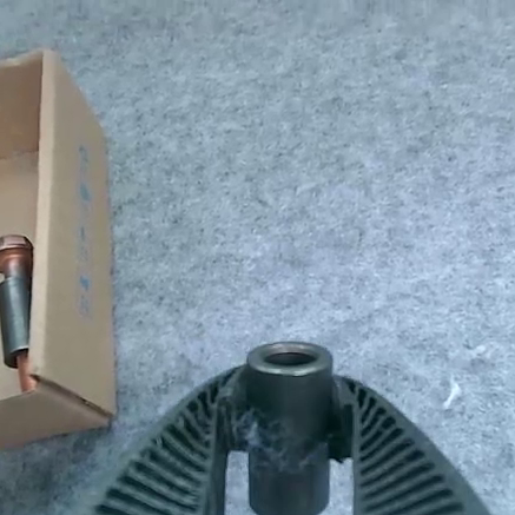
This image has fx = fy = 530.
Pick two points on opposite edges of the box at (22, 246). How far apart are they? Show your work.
Actual size: about 16.4 cm
Edge pixels: (22, 57), (22, 443)
Size in the image = 443 - 57 = 386 px
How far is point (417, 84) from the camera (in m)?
0.270
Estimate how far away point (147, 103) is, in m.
0.283
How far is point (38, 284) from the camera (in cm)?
17.4
